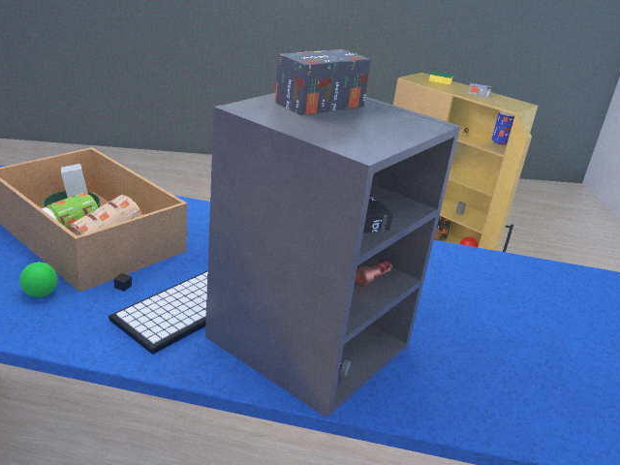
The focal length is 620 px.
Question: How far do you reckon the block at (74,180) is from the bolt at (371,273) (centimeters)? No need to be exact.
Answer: 74

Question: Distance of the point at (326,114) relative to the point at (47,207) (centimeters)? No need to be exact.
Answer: 68

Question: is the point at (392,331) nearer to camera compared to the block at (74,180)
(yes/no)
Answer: yes

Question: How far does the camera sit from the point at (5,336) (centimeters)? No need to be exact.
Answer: 106

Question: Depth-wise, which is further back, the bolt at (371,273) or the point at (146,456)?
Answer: point at (146,456)

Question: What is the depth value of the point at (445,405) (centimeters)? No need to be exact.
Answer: 104

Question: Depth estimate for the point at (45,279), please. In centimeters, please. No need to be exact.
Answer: 114

